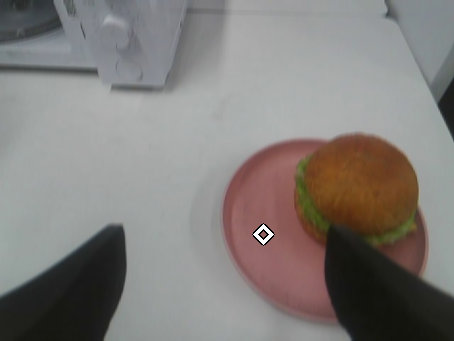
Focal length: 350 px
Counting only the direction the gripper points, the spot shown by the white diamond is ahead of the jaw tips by 217 millimeters.
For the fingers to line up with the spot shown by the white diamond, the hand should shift 42 millimeters to the right.
